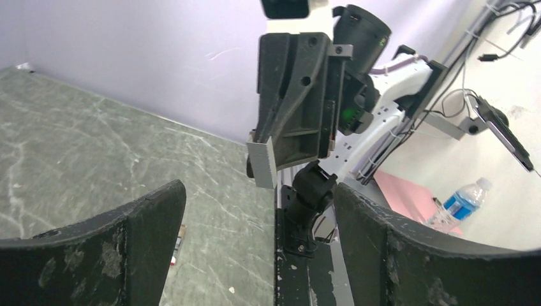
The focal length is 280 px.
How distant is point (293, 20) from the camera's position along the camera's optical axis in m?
0.23

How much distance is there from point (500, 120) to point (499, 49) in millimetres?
218

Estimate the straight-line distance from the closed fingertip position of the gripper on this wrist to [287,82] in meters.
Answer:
0.10

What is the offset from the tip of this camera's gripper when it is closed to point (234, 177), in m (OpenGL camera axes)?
(-0.079, -0.037, -0.514)

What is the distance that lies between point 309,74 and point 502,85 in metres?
0.97

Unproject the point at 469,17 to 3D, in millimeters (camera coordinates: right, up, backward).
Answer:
(482, 332, -657)

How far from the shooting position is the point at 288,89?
0.661 ft

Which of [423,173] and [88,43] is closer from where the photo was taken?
[88,43]

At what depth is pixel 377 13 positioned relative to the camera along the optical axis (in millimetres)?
661

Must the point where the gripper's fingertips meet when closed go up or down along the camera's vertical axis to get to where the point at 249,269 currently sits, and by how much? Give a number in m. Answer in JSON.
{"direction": "down", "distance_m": 0.185}

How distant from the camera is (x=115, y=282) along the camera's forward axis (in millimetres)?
81

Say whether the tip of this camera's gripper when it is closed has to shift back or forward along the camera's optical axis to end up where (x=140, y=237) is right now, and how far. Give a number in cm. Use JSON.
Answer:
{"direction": "back", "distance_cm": 5.3}

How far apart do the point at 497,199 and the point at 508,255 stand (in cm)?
136.5

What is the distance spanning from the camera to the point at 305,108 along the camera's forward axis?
224mm

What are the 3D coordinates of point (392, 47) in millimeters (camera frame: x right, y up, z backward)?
(315, 277, -705)

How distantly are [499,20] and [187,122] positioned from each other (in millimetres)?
831

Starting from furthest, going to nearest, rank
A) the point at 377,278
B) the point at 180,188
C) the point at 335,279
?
the point at 335,279 > the point at 180,188 > the point at 377,278

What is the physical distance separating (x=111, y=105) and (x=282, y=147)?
0.66 metres

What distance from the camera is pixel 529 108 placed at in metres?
0.89

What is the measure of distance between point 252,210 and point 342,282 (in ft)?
0.76

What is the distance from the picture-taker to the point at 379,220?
9.1cm

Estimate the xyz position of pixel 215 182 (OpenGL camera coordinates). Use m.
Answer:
(-0.122, -0.063, -0.626)

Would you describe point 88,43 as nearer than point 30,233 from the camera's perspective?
No

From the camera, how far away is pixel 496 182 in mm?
1046

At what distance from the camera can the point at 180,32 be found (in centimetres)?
67.6

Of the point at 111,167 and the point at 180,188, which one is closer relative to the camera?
the point at 180,188

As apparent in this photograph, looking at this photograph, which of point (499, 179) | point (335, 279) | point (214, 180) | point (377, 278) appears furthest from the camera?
point (499, 179)
